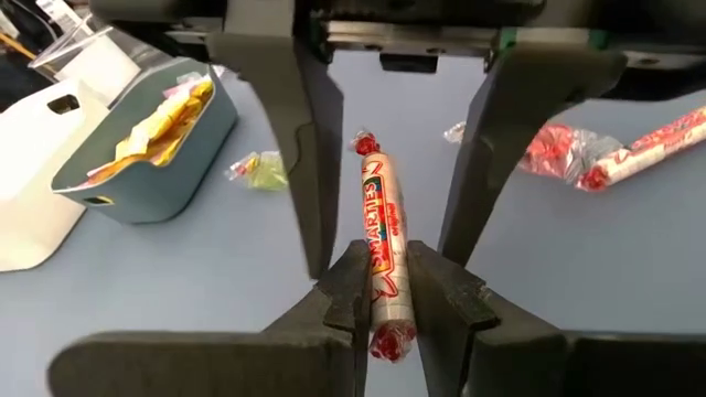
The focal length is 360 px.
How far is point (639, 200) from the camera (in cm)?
14.9
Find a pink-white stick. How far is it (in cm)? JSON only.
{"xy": [384, 248], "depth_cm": 9.9}
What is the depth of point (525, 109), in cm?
8.9
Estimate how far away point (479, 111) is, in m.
0.096
